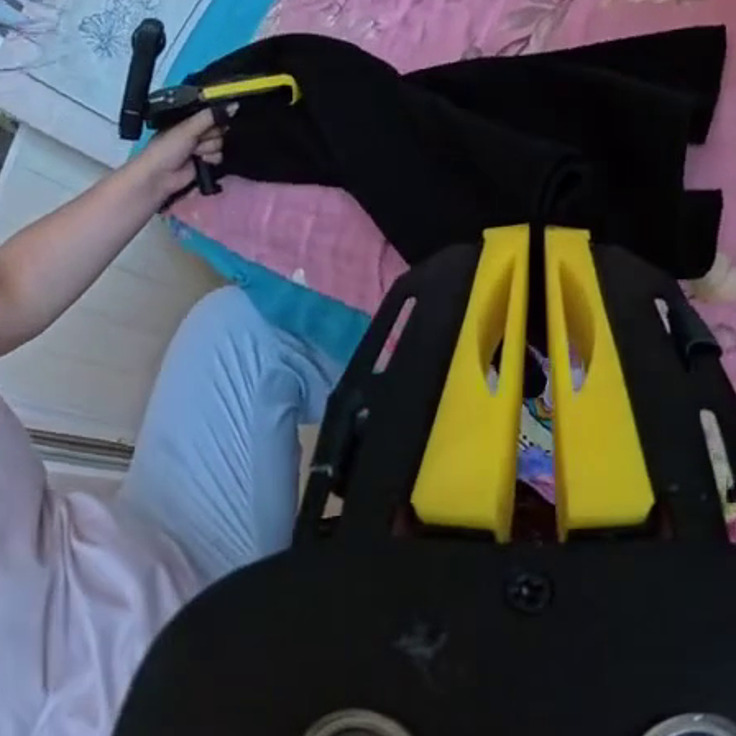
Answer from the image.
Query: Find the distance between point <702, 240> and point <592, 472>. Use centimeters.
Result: Roughly 22.5 centimeters in a straight line.
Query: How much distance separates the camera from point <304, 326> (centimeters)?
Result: Point <304, 326> sits about 60.1 centimeters away.
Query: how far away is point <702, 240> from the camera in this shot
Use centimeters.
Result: 20.7 centimeters from the camera.
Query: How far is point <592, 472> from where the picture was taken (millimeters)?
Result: It's 65 millimeters away.
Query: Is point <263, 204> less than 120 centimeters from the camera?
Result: yes
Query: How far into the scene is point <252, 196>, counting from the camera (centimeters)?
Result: Maybe 67.1 centimeters.
